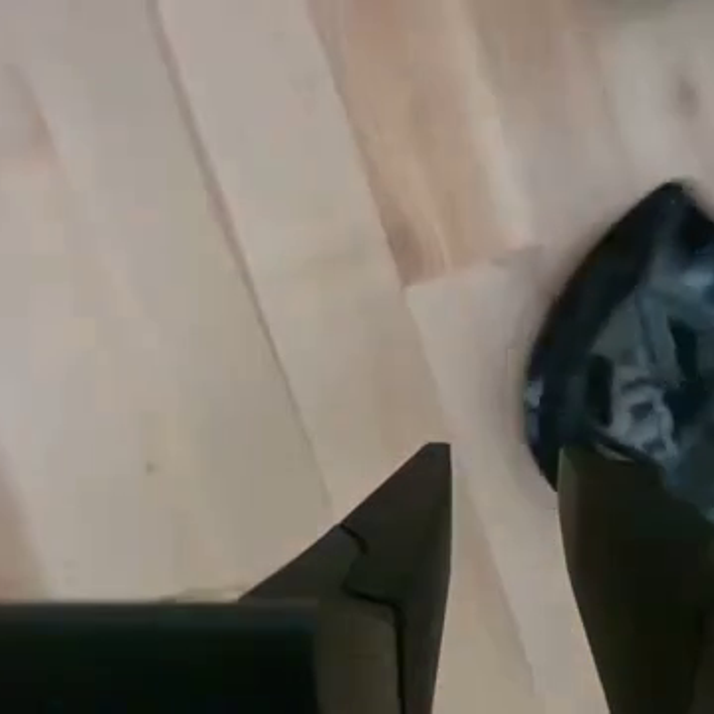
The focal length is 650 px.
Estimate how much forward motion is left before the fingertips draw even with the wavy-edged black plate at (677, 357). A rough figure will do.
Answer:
0.07 metres from the fingertips.
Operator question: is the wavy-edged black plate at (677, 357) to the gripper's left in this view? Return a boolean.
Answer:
False
